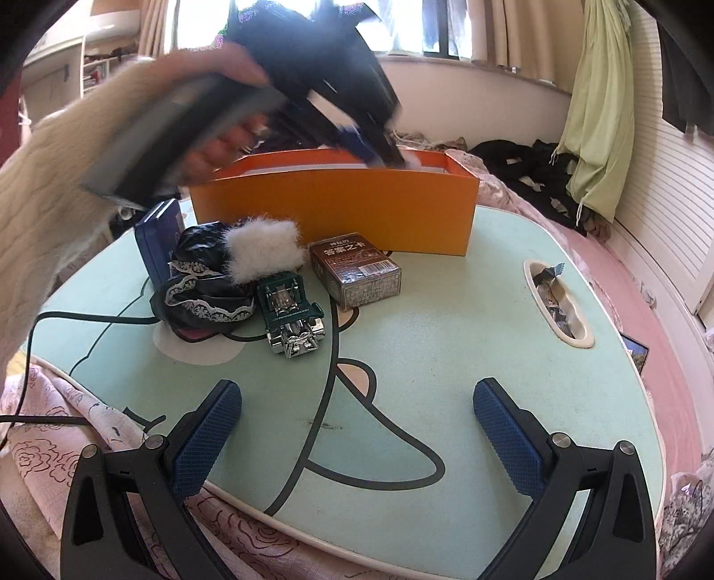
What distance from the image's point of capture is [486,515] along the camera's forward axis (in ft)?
0.232

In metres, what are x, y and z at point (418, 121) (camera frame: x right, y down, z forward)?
(0.312, -0.915, 1.144)

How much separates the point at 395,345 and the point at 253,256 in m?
0.088

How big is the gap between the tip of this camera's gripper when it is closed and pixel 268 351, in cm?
5.0

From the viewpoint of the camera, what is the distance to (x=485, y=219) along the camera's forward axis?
28.3 cm

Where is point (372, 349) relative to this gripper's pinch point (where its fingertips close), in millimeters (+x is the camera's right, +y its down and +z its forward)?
(7, -13, 11)

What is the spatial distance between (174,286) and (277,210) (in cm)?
9.9

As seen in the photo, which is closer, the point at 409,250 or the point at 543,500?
the point at 543,500

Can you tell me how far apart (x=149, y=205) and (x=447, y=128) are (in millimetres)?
1430

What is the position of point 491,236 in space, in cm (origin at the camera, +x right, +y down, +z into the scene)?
(13.4, -6.6, 24.7)

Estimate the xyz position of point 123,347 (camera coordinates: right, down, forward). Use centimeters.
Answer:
(-15.9, 3.0, 13.6)

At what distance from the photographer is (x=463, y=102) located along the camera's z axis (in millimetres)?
1010

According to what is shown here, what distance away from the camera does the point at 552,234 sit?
1.891ft

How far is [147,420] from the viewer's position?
3.89 inches

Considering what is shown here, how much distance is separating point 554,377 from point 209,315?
0.624ft

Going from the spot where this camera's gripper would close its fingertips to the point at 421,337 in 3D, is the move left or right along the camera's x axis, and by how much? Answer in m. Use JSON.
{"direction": "right", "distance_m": 0.034}

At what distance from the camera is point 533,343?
0.449 feet

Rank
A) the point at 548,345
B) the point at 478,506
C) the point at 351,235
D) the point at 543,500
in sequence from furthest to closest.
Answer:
the point at 351,235
the point at 548,345
the point at 478,506
the point at 543,500

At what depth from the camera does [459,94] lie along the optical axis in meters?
0.990

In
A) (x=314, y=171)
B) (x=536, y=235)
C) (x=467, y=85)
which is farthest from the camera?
(x=467, y=85)

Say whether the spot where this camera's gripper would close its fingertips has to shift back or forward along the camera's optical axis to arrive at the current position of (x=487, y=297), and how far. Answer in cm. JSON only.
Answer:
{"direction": "forward", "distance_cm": 4.2}

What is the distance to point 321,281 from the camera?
18.1 centimetres

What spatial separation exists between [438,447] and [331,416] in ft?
0.154

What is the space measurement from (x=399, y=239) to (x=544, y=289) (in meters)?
0.125

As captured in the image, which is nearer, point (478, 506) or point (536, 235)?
point (478, 506)

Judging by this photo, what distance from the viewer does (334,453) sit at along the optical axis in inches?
3.79

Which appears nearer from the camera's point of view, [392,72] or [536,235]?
[536,235]
